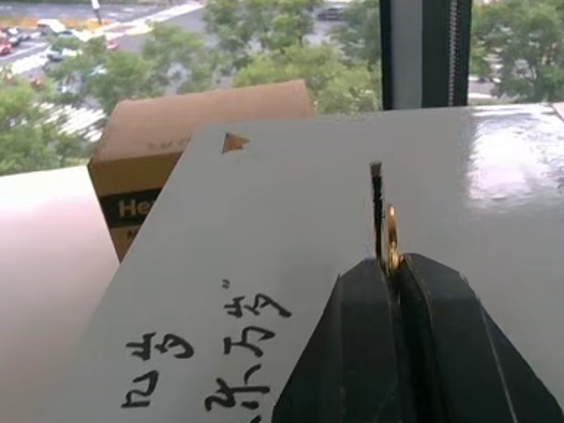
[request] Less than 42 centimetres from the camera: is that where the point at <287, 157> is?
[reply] yes
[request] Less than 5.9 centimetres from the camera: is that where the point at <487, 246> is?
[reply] no
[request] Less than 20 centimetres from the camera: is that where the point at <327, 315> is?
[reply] yes
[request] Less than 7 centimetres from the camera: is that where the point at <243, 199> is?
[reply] no
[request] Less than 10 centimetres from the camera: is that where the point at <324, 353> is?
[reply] yes
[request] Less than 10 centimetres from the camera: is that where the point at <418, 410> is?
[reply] yes
